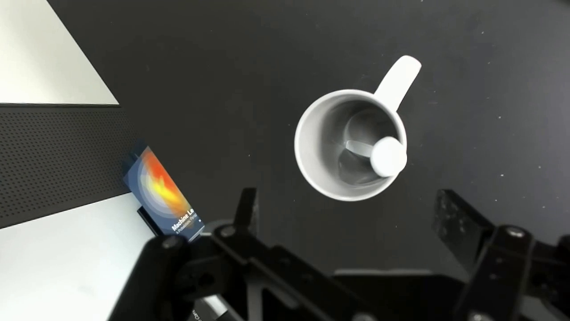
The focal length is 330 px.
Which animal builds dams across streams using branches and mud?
The beaver

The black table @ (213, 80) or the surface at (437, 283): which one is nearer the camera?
the surface at (437, 283)

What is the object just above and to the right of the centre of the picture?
A white mug

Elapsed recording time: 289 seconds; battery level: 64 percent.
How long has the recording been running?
The recording has been running for 289 seconds.

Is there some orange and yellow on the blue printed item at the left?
Yes, there is

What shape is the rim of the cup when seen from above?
Round

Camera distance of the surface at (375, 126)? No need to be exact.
36 centimeters

